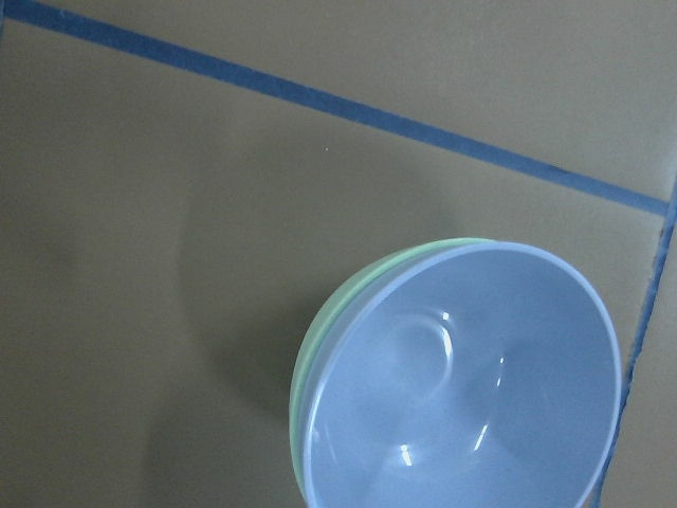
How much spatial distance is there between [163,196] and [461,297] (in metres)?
0.153

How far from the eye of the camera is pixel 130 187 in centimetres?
22.8

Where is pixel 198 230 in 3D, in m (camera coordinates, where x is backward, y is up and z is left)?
(-0.238, 0.013, 0.068)

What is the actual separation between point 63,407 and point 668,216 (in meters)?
0.366

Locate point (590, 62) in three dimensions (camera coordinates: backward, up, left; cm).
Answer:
(-28.9, 11.4, -14.9)

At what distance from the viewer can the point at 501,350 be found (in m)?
0.257

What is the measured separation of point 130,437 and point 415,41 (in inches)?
9.71

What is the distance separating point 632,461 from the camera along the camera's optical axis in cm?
33.5

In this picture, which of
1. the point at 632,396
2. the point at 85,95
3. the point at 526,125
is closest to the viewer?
the point at 85,95

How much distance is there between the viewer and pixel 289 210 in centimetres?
25.0

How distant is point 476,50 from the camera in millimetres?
268

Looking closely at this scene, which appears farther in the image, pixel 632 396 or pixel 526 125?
pixel 632 396

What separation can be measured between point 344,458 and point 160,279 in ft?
0.405

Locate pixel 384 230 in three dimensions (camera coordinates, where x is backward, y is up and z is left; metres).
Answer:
(-0.266, 0.014, -0.025)

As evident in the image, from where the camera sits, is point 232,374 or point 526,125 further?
point 526,125

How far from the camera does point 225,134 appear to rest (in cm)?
23.7

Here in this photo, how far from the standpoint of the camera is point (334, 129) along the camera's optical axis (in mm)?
252

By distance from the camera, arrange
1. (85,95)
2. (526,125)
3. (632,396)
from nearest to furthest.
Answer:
1. (85,95)
2. (526,125)
3. (632,396)

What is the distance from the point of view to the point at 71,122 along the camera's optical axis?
218 millimetres

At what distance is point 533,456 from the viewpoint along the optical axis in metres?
0.244

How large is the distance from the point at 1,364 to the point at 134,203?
9.3 centimetres

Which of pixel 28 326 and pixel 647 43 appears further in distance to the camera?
pixel 647 43

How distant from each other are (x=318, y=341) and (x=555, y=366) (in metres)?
0.126
